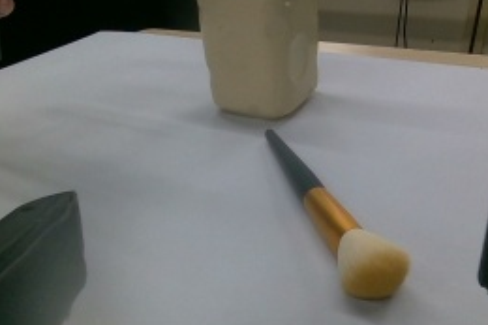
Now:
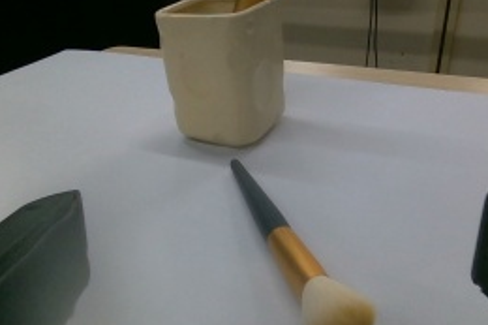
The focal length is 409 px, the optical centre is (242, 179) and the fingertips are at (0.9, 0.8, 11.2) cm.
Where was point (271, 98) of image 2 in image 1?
[305, 72]
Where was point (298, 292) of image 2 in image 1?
[334, 244]
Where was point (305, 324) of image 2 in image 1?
[341, 271]
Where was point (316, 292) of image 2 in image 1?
[353, 242]
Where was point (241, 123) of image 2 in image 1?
[276, 95]
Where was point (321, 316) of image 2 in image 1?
[359, 262]
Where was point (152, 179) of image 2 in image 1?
[190, 147]
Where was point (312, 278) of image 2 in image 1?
[348, 231]
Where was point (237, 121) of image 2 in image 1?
[272, 93]
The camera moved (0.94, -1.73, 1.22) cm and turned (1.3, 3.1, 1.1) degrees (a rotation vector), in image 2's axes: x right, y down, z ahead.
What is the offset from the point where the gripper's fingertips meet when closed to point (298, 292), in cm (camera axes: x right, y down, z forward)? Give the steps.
In image 1: (334, 244)
Lens distortion: small
Without the rotation = (334, 244) rotated by (-1.3, -3.1, -1.1) degrees = (313, 251)
Disparity in y = 251 - 292 = -41 px
Pixels from centre = 251 - 179 = 72 px
Depth = (focal length * move down - pixels from centre * move ahead) / disparity = (409 * (-1.73) - 72 * 1.22) / (-41) = (-707.57 - 87.84) / (-41) = -795.41 / (-41) = 19.4 cm
Right of the camera = (x - centre x) * depth / focal length = (298 - 242) * 19.4 / 409 = 2.7 cm
Down from the camera = (y - centre y) * depth / focal length = (292 - 179) * 19.4 / 409 = 5.4 cm
From the fingertips = (right, down, depth) - fingertips = (2.7, 5.4, 19.4) - (0.9, 0.8, 11.2) = (1.8, 4.6, 8.2) cm
Between the fingers? no
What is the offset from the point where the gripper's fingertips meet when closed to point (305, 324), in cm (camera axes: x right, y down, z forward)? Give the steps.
In image 1: (341, 271)
Lens distortion: small
Without the rotation = (341, 271) rotated by (-1.3, -3.1, -1.1) degrees = (320, 278)
Disparity in y = 278 - 324 = -46 px
Pixels from centre = 278 - 179 = 99 px
Depth = (focal length * move down - pixels from centre * move ahead) / disparity = (409 * (-1.73) - 99 * 1.22) / (-46) = (-707.57 - 120.78) / (-46) = -828.35 / (-46) = 18.0 cm
Right of the camera = (x - centre x) * depth / focal length = (305 - 242) * 18.0 / 409 = 2.8 cm
Down from the camera = (y - centre y) * depth / focal length = (324 - 179) * 18.0 / 409 = 6.4 cm
From the fingertips = (right, down, depth) - fingertips = (2.8, 6.4, 18.0) - (0.9, 0.8, 11.2) = (1.9, 5.6, 6.8) cm
Between the fingers? no
